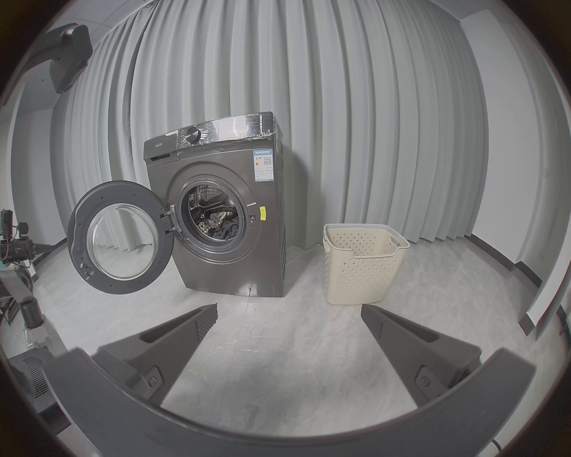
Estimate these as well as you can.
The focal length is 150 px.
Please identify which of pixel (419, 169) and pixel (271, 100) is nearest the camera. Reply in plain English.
Pixel (271, 100), I think.
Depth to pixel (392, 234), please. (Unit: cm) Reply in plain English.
I'd say 71.8 cm.
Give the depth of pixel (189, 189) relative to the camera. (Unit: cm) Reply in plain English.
Approximately 56.8 cm.
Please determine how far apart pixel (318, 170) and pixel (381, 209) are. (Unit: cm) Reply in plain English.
I get 58.5 cm.
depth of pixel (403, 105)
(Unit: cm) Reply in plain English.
74.3 cm.
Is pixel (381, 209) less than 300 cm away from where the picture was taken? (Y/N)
Y
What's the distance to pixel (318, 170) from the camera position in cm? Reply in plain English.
104.6 cm from the camera.
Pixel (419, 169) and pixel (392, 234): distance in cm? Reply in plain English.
It comes to 72.3 cm.
